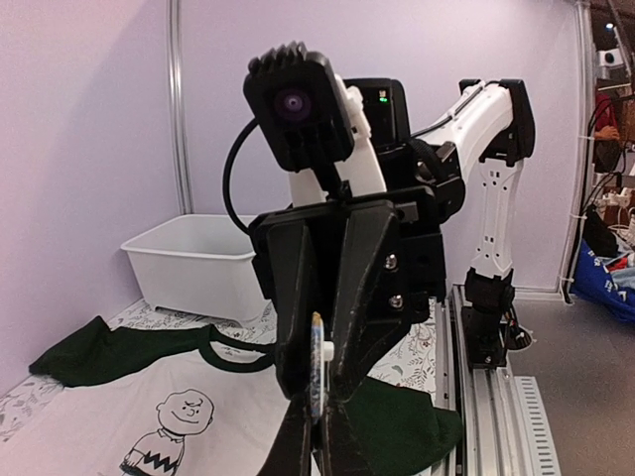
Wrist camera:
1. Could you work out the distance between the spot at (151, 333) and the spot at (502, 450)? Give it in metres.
My estimate is 0.658 m.
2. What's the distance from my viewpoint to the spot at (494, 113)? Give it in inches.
Depth: 13.7 in.
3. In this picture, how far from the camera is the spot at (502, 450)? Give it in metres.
Its depth is about 0.329 m.
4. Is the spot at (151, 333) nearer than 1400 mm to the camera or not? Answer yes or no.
Yes
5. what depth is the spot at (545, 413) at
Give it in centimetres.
The spot at (545, 413) sits about 37.1 cm away.
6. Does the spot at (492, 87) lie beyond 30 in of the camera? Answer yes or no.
No
